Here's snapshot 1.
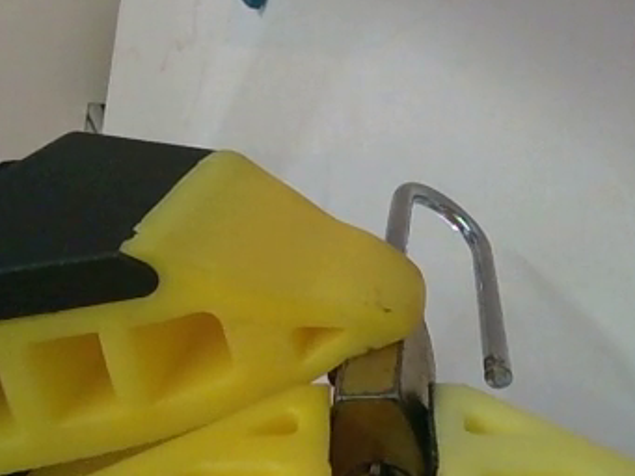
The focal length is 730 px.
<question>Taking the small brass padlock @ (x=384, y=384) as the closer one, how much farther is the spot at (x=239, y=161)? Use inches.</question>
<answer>Approximately 0.9 inches</answer>
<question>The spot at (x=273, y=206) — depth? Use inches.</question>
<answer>Approximately 4.0 inches</answer>
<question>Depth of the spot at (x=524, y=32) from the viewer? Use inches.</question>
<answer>Approximately 8.4 inches</answer>
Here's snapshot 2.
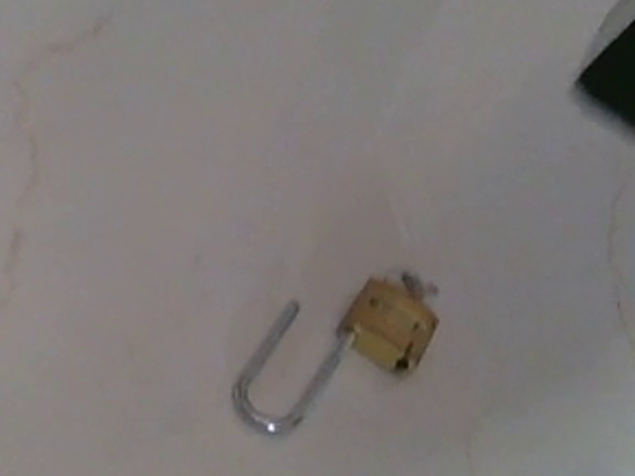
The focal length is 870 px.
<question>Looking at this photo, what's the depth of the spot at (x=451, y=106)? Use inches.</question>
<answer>Approximately 16.8 inches</answer>
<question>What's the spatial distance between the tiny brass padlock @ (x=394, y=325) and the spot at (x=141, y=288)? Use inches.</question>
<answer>Approximately 3.5 inches</answer>
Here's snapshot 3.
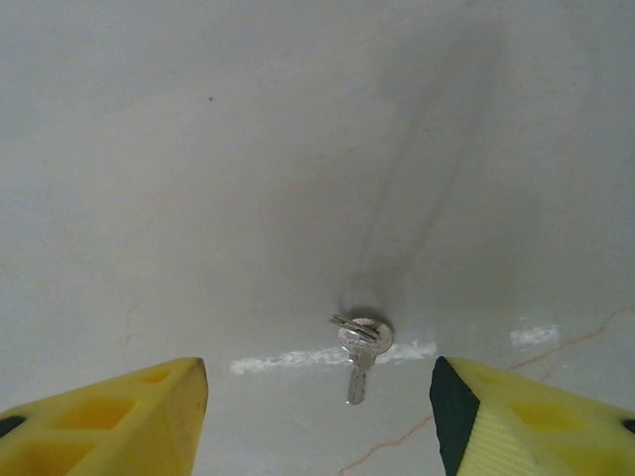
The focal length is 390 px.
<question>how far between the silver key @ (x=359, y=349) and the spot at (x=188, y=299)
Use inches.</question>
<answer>Approximately 2.3 inches</answer>
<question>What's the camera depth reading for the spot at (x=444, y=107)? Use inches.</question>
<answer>Approximately 3.5 inches</answer>
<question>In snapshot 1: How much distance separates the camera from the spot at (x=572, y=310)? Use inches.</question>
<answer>Approximately 8.0 inches</answer>
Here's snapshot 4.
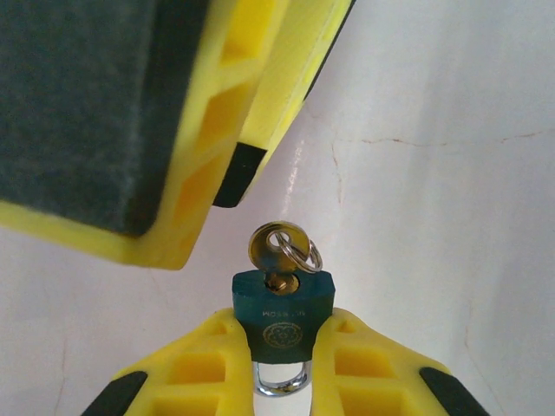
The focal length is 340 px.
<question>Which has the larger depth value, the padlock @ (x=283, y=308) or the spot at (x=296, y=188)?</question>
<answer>The spot at (x=296, y=188)</answer>
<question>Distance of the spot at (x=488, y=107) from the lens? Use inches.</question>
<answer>Approximately 6.3 inches</answer>
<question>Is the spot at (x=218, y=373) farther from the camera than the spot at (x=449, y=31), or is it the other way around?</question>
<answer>The spot at (x=449, y=31)</answer>
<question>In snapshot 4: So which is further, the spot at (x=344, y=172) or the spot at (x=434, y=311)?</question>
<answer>The spot at (x=344, y=172)</answer>
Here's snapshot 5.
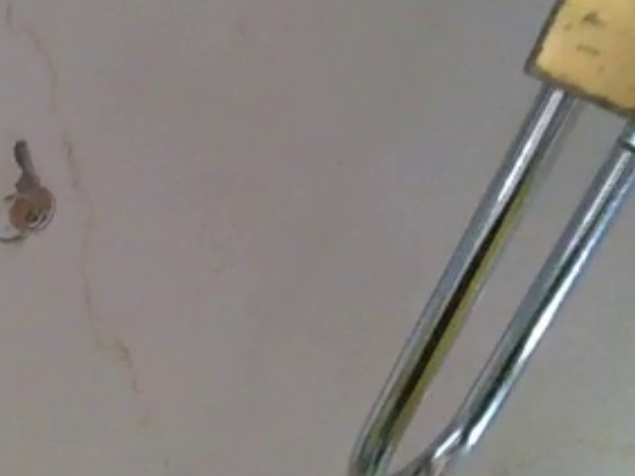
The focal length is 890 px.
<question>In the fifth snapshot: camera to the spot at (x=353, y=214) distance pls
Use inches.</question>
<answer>Approximately 8.7 inches</answer>
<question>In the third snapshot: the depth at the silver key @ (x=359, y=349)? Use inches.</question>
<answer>Approximately 4.7 inches</answer>
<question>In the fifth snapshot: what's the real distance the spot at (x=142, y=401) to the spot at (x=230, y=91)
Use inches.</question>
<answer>Approximately 3.4 inches</answer>
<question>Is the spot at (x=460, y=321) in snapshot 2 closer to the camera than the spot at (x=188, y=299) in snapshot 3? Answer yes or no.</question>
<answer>No</answer>
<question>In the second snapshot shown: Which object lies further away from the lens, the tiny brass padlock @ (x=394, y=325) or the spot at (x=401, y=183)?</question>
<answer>The spot at (x=401, y=183)</answer>
